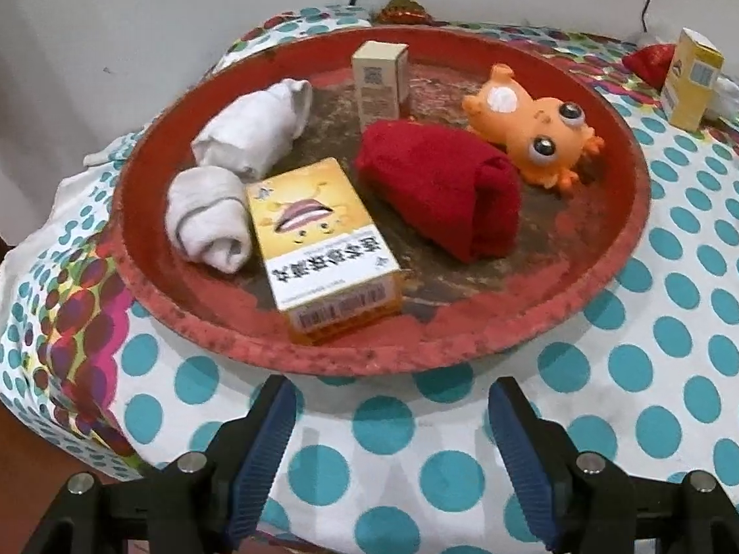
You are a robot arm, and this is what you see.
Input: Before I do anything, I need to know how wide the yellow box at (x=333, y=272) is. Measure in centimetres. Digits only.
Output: 5.0
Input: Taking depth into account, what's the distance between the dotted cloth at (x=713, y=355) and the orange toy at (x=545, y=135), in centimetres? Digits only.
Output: 15.1
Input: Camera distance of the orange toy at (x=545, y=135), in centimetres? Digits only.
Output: 20.6
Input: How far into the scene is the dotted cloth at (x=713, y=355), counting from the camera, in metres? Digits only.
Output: 0.155
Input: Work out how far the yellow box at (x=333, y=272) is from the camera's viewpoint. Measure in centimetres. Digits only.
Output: 15.9
